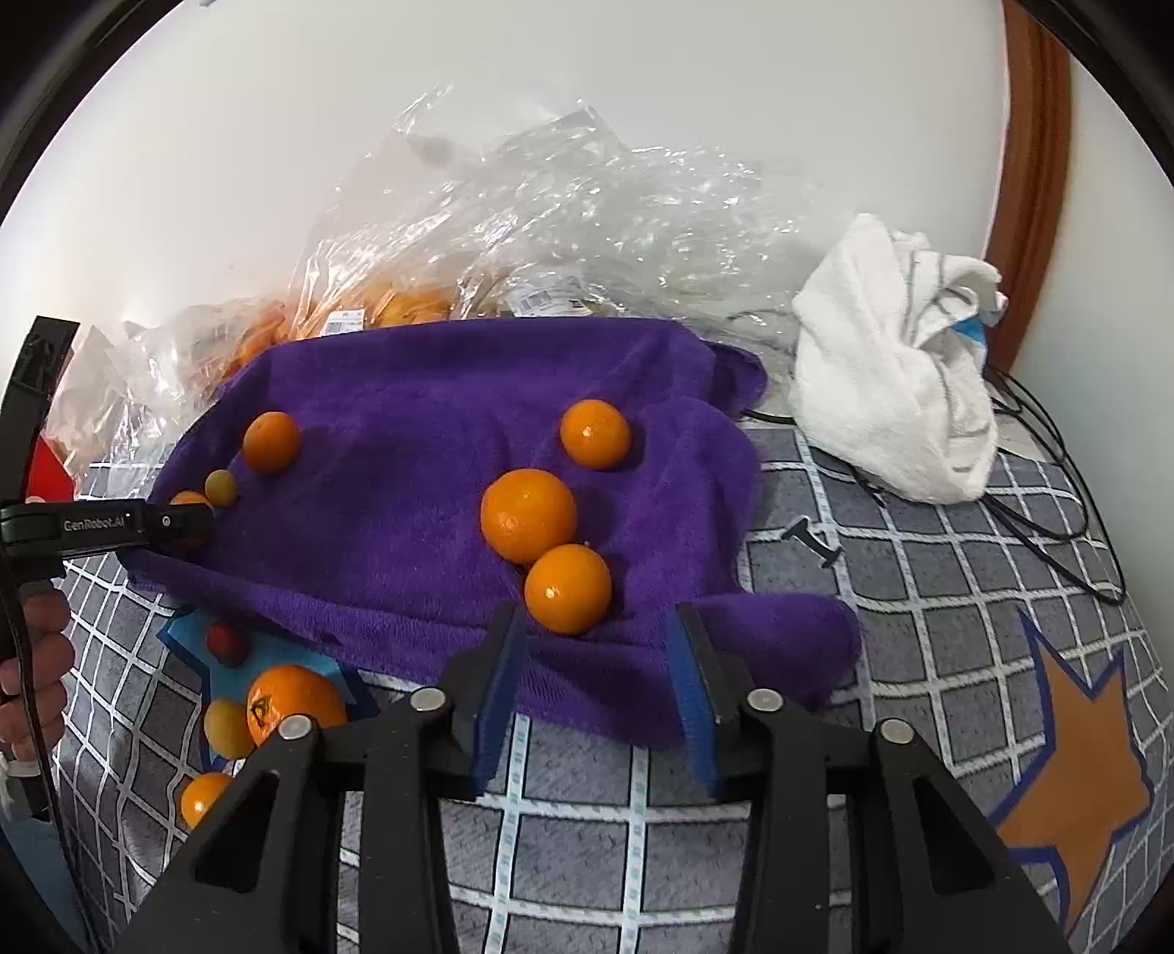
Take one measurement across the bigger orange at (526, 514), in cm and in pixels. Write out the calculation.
Real size ≈ 4.0 cm
Edges: (483, 538), (570, 491)
Apparent size = √((570 − 483)² + (538 − 491)²) = 99 px
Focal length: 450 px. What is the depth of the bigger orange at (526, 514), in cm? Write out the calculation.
Distance = focal length × real size / apparent size = 450 × 4.0 / 99 = 18.2 cm
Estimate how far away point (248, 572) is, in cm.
18.8
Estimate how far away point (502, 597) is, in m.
0.177
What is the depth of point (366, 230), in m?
0.311
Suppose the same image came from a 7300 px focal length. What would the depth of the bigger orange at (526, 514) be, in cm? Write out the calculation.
Distance = focal length × real size / apparent size = 7300 × 4.0 / 99 = 294.9 cm
